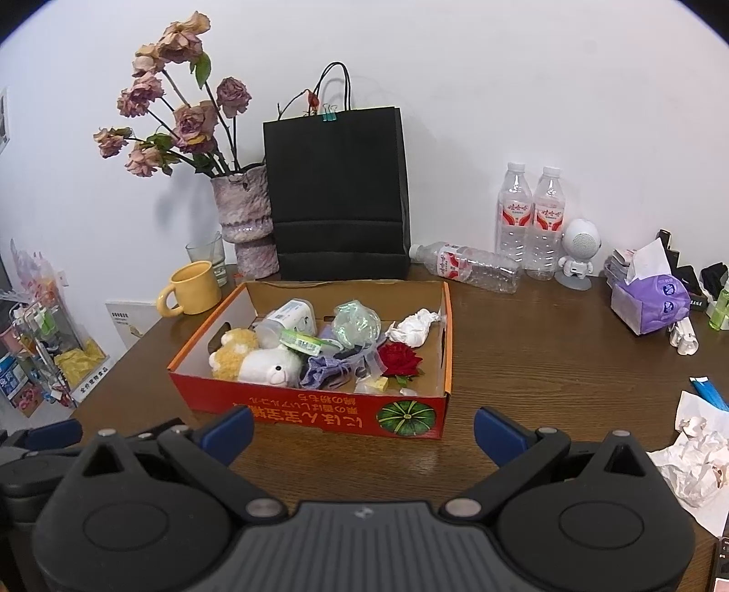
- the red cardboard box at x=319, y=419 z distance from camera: 14 in
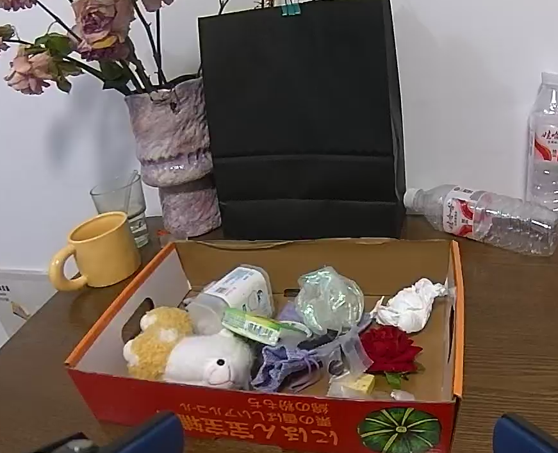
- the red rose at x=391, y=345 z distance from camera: 16 in
